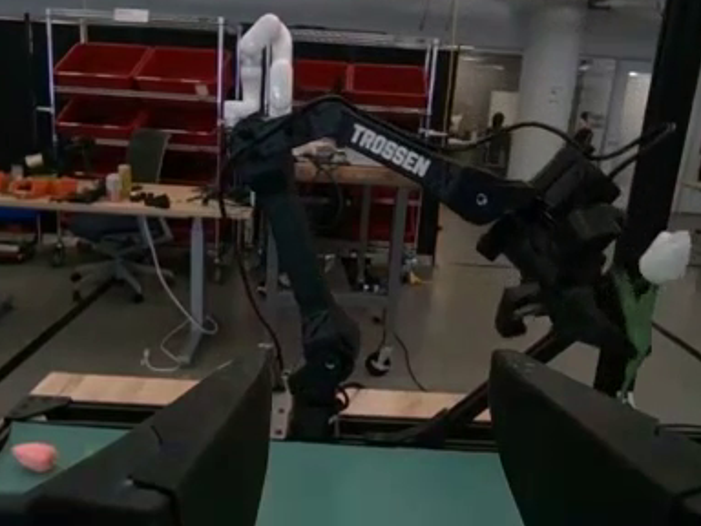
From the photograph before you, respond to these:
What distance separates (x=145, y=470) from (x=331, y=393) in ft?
2.187

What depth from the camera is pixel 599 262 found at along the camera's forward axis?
0.578 m

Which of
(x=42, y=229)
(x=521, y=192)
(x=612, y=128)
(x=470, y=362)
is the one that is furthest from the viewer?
(x=612, y=128)

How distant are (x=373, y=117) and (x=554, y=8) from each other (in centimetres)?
520.2

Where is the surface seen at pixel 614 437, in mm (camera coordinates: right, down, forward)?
(32, 21, 71)

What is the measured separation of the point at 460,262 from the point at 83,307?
9.651 ft

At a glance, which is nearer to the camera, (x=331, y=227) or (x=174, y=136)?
(x=331, y=227)

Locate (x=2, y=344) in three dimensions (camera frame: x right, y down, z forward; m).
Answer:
(-1.799, 0.420, 2.975)

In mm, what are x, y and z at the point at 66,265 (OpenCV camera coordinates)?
(-2075, 21, 4244)

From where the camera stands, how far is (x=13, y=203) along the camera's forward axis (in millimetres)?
2694

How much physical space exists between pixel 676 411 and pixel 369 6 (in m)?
3.918

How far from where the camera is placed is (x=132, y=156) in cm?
338.9

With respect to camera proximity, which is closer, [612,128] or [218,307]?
[218,307]

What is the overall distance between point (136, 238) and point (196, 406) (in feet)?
12.586

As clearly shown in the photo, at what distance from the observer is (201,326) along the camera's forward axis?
320.7 centimetres

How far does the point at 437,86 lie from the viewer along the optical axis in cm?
460.7

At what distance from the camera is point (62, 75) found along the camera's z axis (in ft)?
12.907

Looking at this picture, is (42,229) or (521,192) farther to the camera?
(42,229)

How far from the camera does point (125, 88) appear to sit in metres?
3.907

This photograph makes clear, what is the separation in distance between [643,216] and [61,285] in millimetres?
3914

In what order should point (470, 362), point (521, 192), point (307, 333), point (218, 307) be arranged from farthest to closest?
point (218, 307), point (470, 362), point (307, 333), point (521, 192)

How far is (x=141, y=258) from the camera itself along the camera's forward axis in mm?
3778

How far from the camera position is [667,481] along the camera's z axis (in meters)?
0.061
